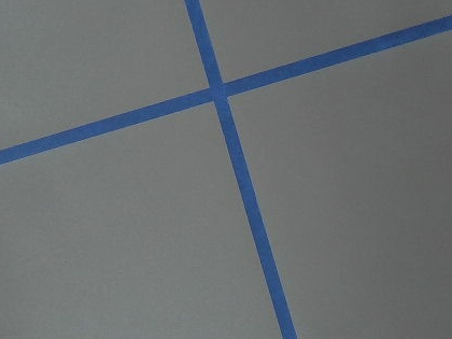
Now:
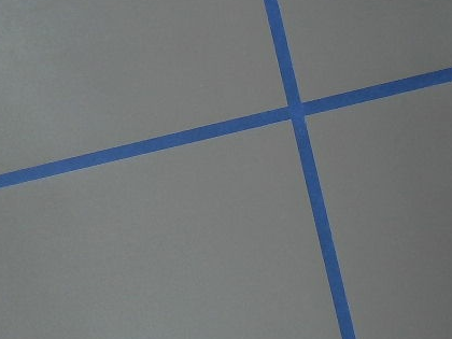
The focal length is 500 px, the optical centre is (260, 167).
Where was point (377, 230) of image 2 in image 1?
[308, 211]
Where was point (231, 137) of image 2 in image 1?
[153, 123]
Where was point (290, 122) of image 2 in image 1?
[212, 104]
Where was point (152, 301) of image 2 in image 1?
[82, 298]
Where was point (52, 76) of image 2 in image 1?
out of view
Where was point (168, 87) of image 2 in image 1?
[84, 74]
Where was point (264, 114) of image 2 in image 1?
[185, 97]
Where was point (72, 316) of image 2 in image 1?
[2, 318]
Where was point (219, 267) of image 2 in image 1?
[148, 258]
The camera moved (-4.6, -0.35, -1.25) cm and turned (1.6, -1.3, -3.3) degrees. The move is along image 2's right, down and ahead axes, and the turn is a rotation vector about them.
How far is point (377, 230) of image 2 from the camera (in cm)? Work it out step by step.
Same point in image 1: (308, 211)
Lens distortion: small
Without the rotation = (308, 211) rotated by (-1.6, 1.3, 3.3) degrees = (317, 228)
Parallax in x = 317 - 377 = -60 px
Pixels from centre = 317 - 260 = 57 px
Depth = (focal length * move right - pixels from centre * move ahead) / parallax = (500 * (-4.6) - 57 * (-1.25)) / (-60) = (-2300 - (-71.25)) / (-60) = -2228.75 / (-60) = 37.1 cm
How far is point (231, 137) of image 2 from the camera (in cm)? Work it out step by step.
Same point in image 1: (153, 123)
Lens distortion: small
Without the rotation = (153, 123) rotated by (-1.6, 1.3, 3.3) degrees = (167, 131)
Parallax in x = 167 - 231 = -64 px
Pixels from centre = 167 - 260 = -93 px
Depth = (focal length * move right - pixels from centre * move ahead) / parallax = (500 * (-4.6) - (-93) * (-1.25)) / (-64) = (-2300 - 116.25) / (-64) = -2416.25 / (-64) = 37.8 cm
